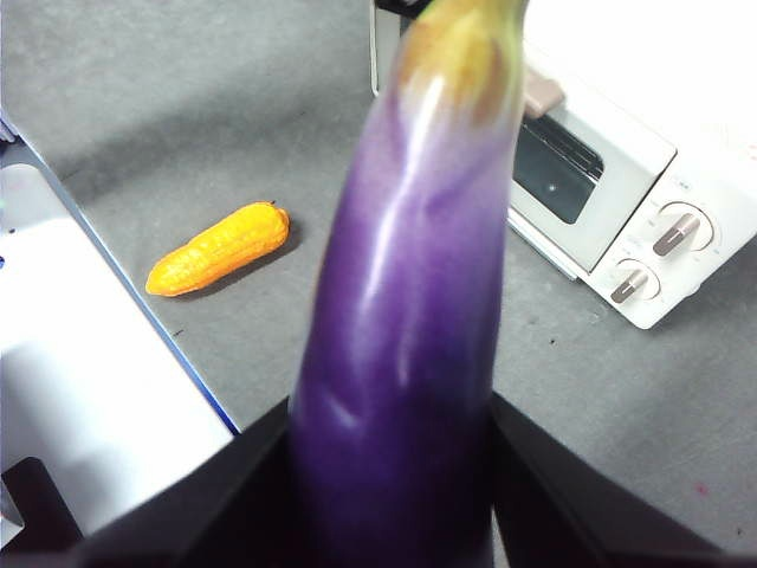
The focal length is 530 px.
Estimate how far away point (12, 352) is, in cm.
45.3
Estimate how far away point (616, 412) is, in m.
0.450
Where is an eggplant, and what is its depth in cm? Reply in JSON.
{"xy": [407, 320], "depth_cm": 8.0}
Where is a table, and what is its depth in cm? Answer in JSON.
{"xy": [201, 107], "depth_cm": 59.5}
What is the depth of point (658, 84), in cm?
34.0
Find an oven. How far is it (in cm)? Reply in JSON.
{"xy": [615, 178], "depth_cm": 37.7}
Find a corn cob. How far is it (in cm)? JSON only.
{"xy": [219, 250], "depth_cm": 47.1}
